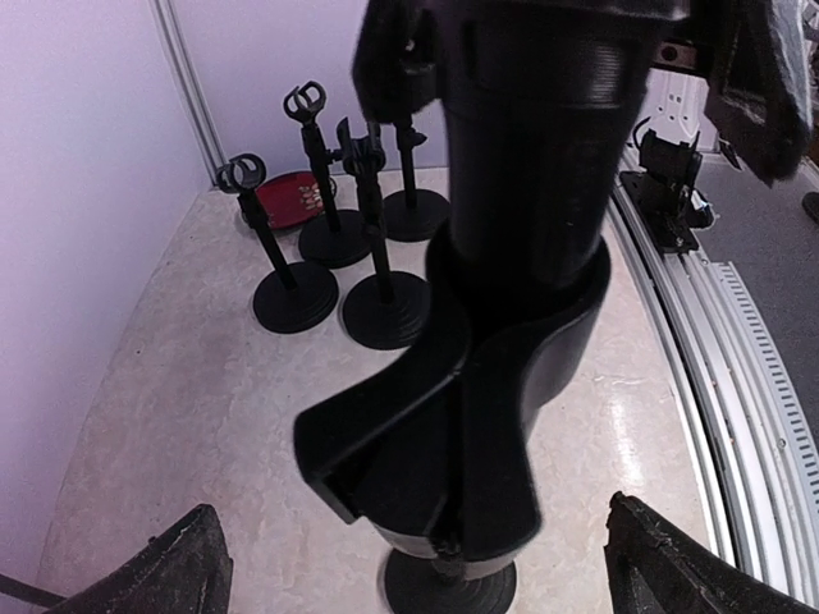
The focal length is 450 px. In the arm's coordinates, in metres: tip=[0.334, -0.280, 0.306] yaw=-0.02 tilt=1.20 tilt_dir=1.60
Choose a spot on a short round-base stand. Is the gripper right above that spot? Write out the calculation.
Short round-base stand: pixel (416, 589)
Spot straight below the gripper: (416, 531)
Error right in the picture ~ -0.035 m
Error up in the picture ~ 0.021 m, ignoring height (the point only appears below the landing spot because of the viewpoint)
Picture right, in the arm's axes = (cos(yaw), sin(yaw)) = (cos(-0.02), sin(-0.02)) = (1.000, -0.020)
Picture up, in the arm's axes = (-sin(yaw), cos(yaw)) = (0.020, 1.000)
Move = error right * picture right + error up * picture up = -0.035 * (1.000, -0.020) + 0.021 * (0.020, 1.000) = (-0.035, 0.022) m
New position = tip + move = (0.334, -0.280) + (-0.035, 0.022) = (0.299, -0.258) m
Length of the move = sqrt((-0.035)**2 + 0.022**2) = 0.041 m
Lined up (within 0.02 m)? 0.041 >= 0.02, so no
